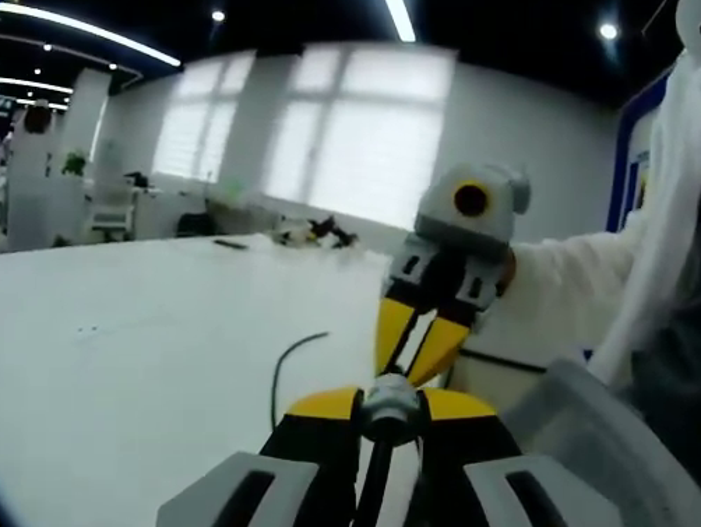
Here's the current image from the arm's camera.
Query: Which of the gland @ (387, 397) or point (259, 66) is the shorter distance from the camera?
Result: The gland @ (387, 397).
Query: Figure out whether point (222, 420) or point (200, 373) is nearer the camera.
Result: Point (222, 420).
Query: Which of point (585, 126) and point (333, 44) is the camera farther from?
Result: Point (333, 44).
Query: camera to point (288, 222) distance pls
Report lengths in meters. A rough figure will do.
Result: 1.7 metres.
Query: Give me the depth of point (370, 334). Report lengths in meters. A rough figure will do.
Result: 0.7 metres.
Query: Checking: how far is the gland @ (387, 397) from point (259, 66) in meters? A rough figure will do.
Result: 3.6 metres.
